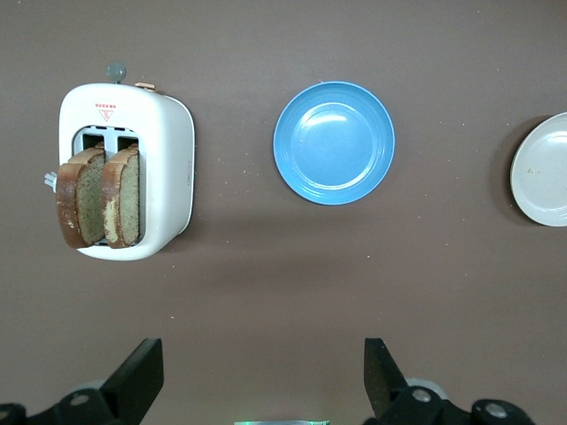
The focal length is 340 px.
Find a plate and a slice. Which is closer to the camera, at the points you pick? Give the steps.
Plate: at (333, 135), depth: about 57.1 cm
Slice: at (120, 172), depth: about 36.0 cm
Compare the depths: 36.0 < 57.1
Closer: slice
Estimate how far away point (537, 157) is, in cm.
58.3
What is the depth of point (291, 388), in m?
0.680
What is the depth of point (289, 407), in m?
0.689
